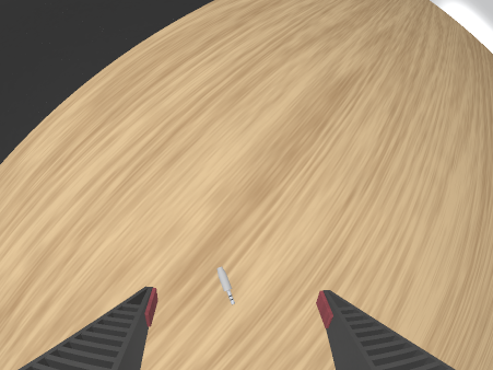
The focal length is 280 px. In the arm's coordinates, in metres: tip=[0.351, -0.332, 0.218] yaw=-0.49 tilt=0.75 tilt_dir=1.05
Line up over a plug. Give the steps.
Plug: at (225, 282)
Going straight down, the gripper lands at: (222, 297)
Offset right in the picture ≈ 0.002 m
Offset up in the picture ≈ 0.013 m
Picture right, in the arm's axes = (cos(yaw), sin(yaw)) = (cos(-0.49), sin(-0.49)) = (0.882, -0.471)
Picture up, in the arm's axes = (-sin(yaw), cos(yaw)) = (0.471, 0.882)
Move = offset right × picture right + offset up × picture up = 0.002 × (0.882, -0.471) + 0.013 × (0.471, 0.882) = (0.008, 0.011) m
Target = tip + move = (0.351, -0.332) + (0.008, 0.011) = (0.359, -0.321) m
Length of the move = √(0.008² + 0.011²) = 0.014 m
Lined up before moving (within 0.02 m)? 0.014 < 0.02, so yes
